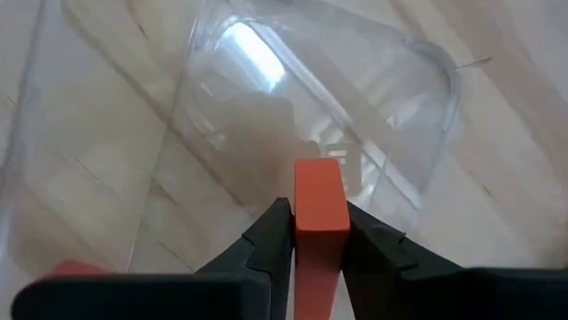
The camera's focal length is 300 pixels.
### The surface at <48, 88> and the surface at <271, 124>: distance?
11.5 cm

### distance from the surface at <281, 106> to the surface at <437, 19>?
9.7 cm

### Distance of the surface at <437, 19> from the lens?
16.0 cm

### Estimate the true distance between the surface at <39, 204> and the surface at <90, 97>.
6.3 cm

